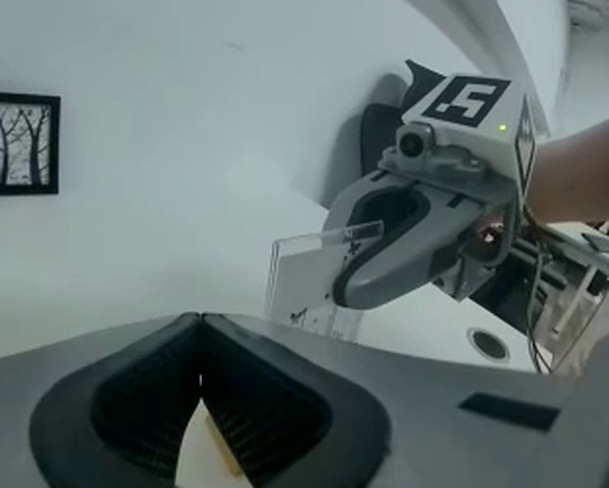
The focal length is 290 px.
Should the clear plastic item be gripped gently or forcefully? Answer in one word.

Gently

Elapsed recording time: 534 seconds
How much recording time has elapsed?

The elapsed recording time is 534 seconds.

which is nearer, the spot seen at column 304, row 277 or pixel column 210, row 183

the spot seen at column 304, row 277

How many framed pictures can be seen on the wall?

One picture

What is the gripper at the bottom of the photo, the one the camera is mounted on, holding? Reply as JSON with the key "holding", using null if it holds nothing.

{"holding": null}

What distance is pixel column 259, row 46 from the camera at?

484 mm

